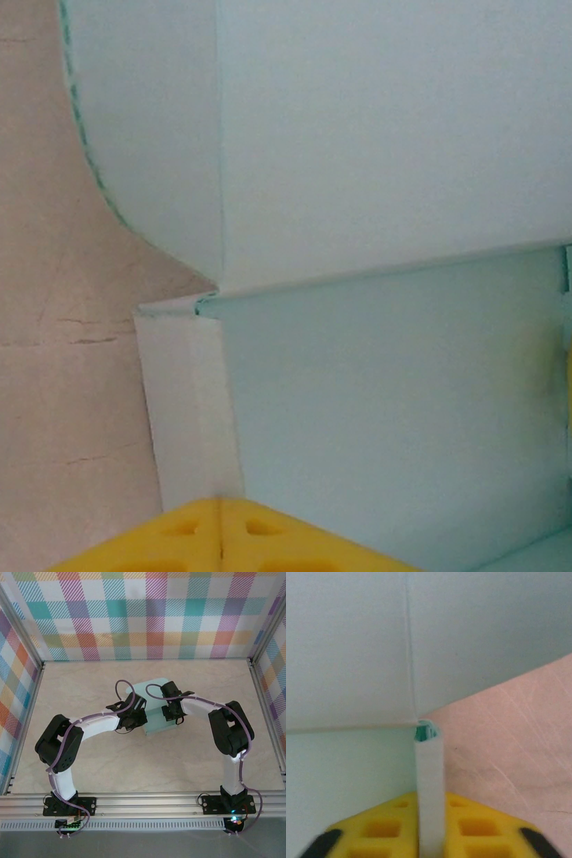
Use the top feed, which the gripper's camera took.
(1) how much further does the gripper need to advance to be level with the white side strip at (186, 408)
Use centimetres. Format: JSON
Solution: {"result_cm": 1.4}
